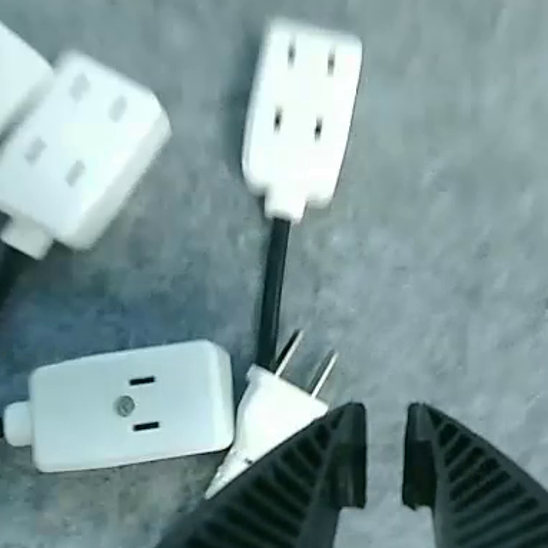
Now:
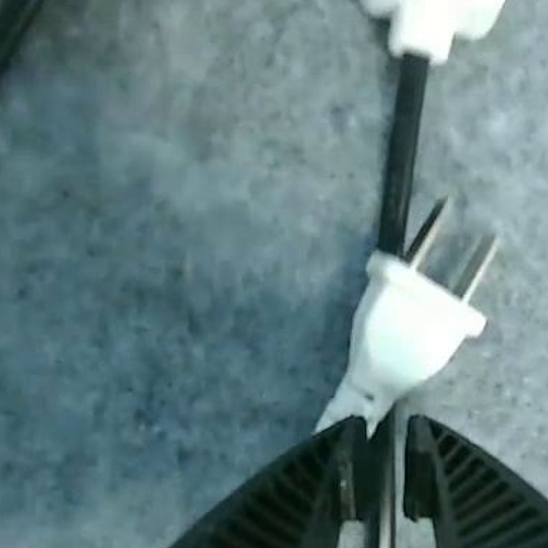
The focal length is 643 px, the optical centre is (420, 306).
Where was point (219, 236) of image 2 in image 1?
[151, 314]
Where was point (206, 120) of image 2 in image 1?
[144, 239]
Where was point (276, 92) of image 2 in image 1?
[192, 220]
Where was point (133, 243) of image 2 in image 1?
[91, 321]
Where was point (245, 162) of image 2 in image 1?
[170, 265]
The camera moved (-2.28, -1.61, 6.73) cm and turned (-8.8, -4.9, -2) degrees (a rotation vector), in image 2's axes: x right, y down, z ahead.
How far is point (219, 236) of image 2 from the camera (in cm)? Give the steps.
Same point in image 1: (151, 314)
Lens distortion: small
Corrected for the turn = (151, 314) rotated by (8.8, 4.9, 2) degrees = (213, 208)
Parallax in y = 208 − 236 = -28 px
Pixels from centre = 208 − 306 = -98 px
Depth = (focal length × move down − pixels from centre × move ahead) / parallax = (643 × (-1.61) − (-98) × 6.73) / (-28) = (-1035.23 − (-659.54)) / (-28) = -375.69 / (-28) = 13.4 cm
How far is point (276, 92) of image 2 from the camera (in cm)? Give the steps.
Same point in image 1: (192, 220)
Lens distortion: small
Corrected for the turn = (192, 220) rotated by (8.8, 4.9, 2) degrees = (251, 113)
Parallax in x = 251 − 276 = -25 px
Pixels from centre = 251 − 420 = -169 px
Depth = (focal length × move right − pixels from centre × move ahead) / parallax = (643 × (-2.28) − (-169) × 6.73) / (-25) = (-1466.04 − (-1137.37)) / (-25) = -328.67 / (-25) = 13.1 cm
